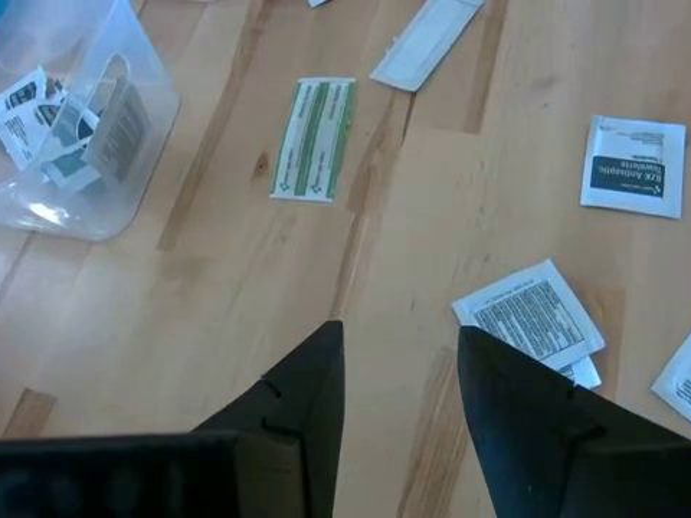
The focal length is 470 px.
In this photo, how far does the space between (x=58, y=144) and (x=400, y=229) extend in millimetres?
182

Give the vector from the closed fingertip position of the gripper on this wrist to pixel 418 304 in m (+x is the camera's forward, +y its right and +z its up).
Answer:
(0.135, 0.024, -0.004)

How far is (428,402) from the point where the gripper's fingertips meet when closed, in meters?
0.129

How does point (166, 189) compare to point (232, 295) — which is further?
point (166, 189)

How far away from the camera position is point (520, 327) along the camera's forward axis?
0.742 ft

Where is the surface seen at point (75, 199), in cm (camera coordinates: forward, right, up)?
(27.1, -15.4, 3.4)

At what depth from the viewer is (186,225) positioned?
28.8cm

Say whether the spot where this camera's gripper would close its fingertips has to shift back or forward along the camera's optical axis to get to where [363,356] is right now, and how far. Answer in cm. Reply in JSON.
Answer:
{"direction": "forward", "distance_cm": 13.1}

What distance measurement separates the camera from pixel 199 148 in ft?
1.009

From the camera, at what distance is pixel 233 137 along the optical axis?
0.306 meters

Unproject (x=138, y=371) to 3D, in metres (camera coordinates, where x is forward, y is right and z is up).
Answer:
(0.260, -0.114, -0.062)

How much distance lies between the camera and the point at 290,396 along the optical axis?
0.071 m

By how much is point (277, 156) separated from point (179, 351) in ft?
0.426

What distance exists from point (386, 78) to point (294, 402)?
0.887 ft

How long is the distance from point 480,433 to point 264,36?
32.1cm

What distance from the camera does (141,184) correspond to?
30.2cm

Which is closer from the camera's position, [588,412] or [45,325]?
[588,412]

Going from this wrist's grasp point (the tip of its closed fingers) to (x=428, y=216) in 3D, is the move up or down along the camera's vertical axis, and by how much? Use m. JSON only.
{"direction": "up", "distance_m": 0.044}

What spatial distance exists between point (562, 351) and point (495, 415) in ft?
0.517

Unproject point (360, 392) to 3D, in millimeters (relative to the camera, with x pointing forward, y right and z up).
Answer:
(233, 8, -67)

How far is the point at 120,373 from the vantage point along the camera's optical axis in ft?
0.859

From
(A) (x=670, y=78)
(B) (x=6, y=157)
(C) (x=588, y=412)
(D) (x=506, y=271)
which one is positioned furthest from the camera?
(B) (x=6, y=157)

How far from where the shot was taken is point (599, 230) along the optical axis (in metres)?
0.238

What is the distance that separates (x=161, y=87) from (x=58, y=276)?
13.7 cm

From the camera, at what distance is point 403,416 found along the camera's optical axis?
225 millimetres

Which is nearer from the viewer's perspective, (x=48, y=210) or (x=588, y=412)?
(x=588, y=412)

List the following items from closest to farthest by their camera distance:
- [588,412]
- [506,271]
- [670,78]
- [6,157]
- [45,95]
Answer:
[588,412], [506,271], [670,78], [45,95], [6,157]
